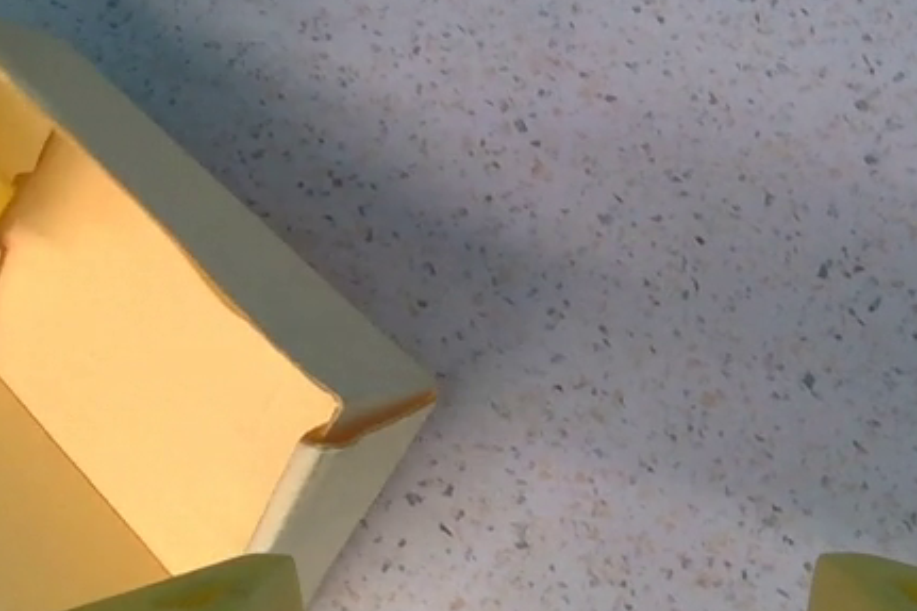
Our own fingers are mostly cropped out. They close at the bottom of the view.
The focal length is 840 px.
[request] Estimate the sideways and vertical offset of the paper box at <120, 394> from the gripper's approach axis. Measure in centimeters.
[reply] Left by 11.3 cm and down by 5.0 cm
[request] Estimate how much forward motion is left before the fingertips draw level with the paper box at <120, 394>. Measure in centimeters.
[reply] 11.5 cm
